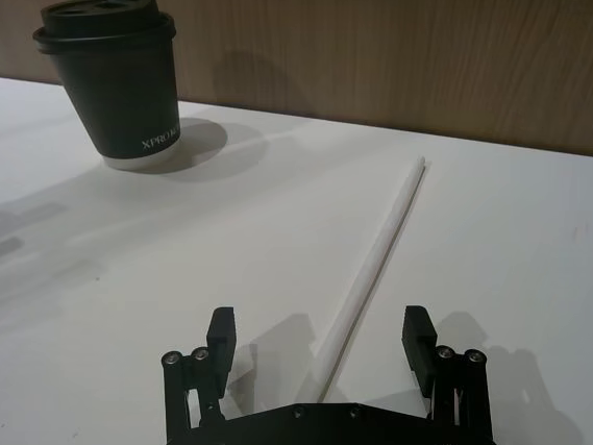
Q: Which has more distance from the camera: the point at [241, 338] or the straw at [375, 252]? Tell me briefly.
A: The straw at [375, 252] is further away.
Q: Find the distance between the straw at [375, 252] and the point at [446, 47]. Measure in inches. Tell me briefly.
A: It comes to 7.1 in.
Q: Estimate the distance between the camera and the point at [446, 18]. Measure in inches. Tell me briefly.
A: About 11.7 in from the camera.
Q: Which one's nearer, the point at [512, 345] or the point at [446, 47]? Tell me briefly.
A: The point at [512, 345] is closer.
Q: From where this photo was taken, how far away is the point at [429, 431], in inches? Tell me briefly.
A: The camera is 4.2 in from the point at [429, 431].
Q: How far into the scene is the point at [97, 304], counting from the camera, in inches? Tell me briefly.
A: It's about 8.0 in away.
